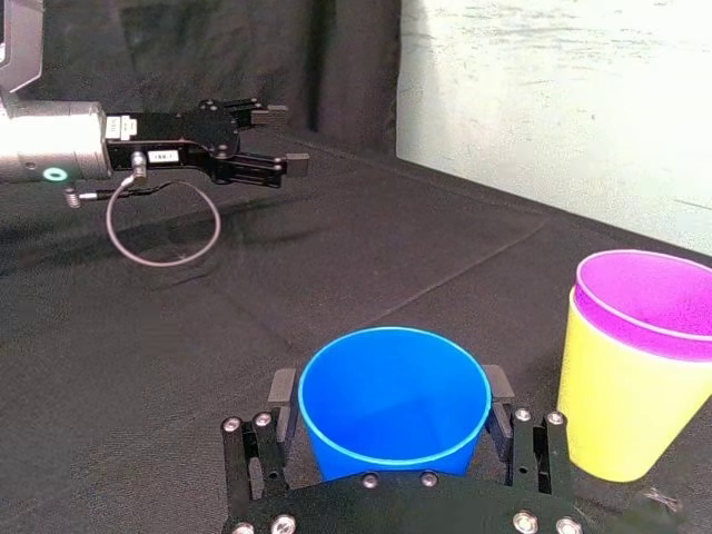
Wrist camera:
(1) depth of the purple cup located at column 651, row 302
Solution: Approx. 0.203 m
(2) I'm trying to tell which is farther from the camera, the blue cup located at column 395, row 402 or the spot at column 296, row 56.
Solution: The spot at column 296, row 56
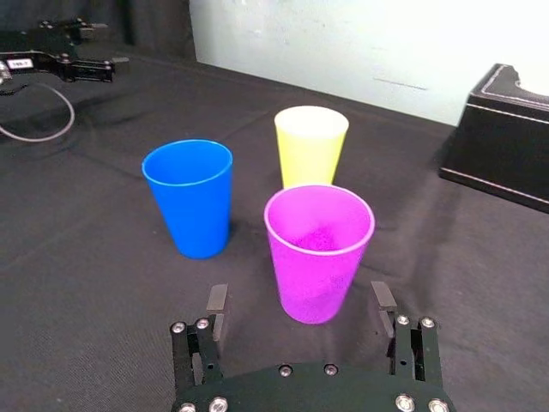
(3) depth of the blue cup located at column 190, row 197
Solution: Approx. 0.227 m
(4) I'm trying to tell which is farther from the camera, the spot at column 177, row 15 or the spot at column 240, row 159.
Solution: The spot at column 177, row 15
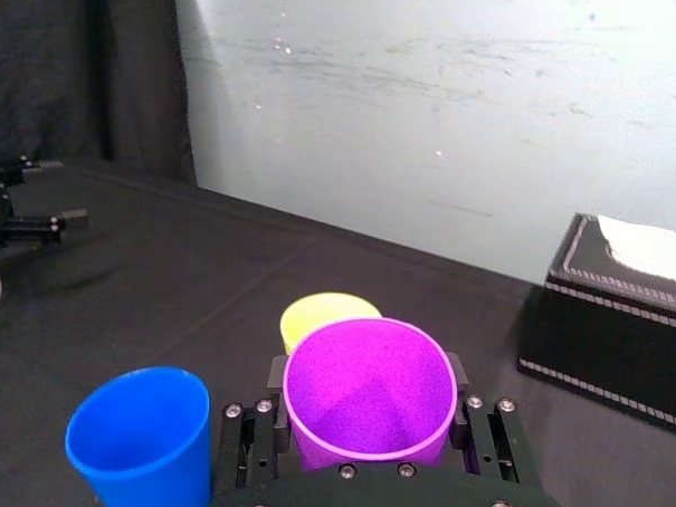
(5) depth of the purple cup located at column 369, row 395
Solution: Approx. 0.189 m
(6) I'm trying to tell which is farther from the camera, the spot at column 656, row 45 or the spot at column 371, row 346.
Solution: The spot at column 656, row 45
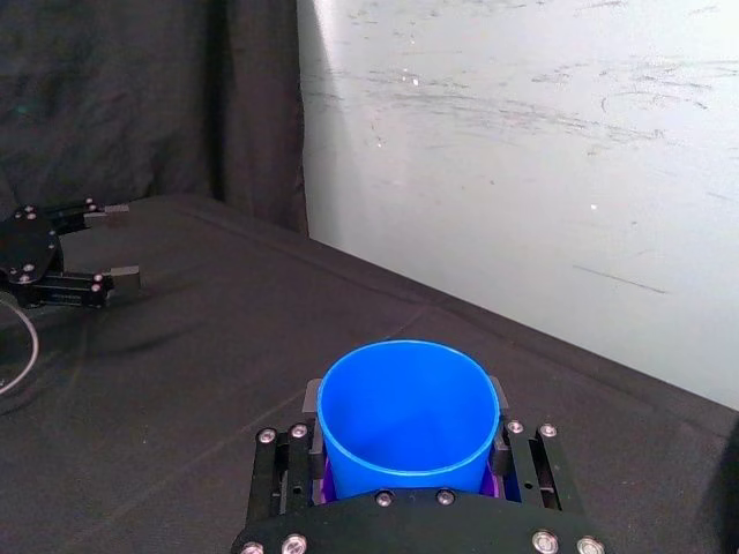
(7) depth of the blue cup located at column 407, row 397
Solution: Approx. 0.186 m
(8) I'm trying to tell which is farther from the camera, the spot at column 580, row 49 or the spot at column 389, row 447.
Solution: The spot at column 580, row 49
